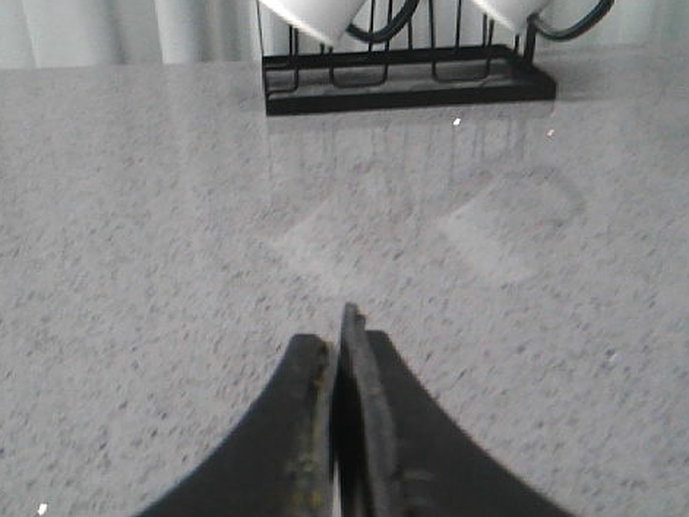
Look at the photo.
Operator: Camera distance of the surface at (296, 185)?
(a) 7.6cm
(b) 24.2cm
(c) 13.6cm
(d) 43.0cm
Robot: (d) 43.0cm
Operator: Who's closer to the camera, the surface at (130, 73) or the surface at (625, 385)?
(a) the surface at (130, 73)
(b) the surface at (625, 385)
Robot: (b) the surface at (625, 385)
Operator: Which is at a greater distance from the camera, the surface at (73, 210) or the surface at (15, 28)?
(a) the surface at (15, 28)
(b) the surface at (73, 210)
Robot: (a) the surface at (15, 28)
